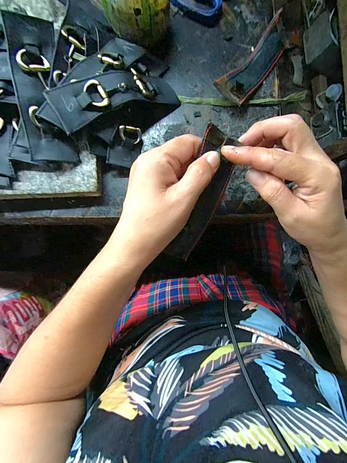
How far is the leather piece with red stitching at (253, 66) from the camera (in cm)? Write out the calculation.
Opposite edges: (282, 9), (214, 85)
Actual size ≈ 12.9 cm
Apparent size = √((282 − 214)² + (85 − 9)²) = 102 px
Focal length ≈ 210 px
Distance from the camera = focal length × actual size / apparent size = 210 × 12.9 / 102 = 26.6 cm
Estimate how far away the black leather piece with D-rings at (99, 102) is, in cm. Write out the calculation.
Opposite edges: (36, 116), (168, 83)
Actual size ≈ 13.9 cm
Apparent size = √((168 − 36)² + (116 − 83)²) = 136 px
Distance from the camera = focal length × actual size / apparent size = 210 × 13.9 / 136 = 21.5 cm
